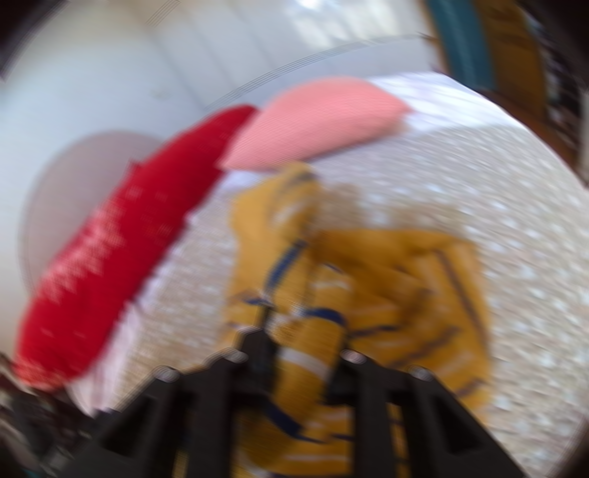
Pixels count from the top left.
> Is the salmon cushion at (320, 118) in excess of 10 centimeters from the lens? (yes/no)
yes
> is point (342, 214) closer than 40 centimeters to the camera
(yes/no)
yes
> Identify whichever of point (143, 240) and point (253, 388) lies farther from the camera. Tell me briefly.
Of point (143, 240) and point (253, 388), the one sitting further away is point (143, 240).
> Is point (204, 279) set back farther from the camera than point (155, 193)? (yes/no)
no
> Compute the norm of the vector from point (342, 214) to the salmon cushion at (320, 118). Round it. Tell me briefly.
Between point (342, 214) and the salmon cushion at (320, 118), the distance is 19 centimeters.
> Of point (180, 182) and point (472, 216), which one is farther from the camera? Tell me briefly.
Comparing point (180, 182) and point (472, 216), the more distant object is point (180, 182).
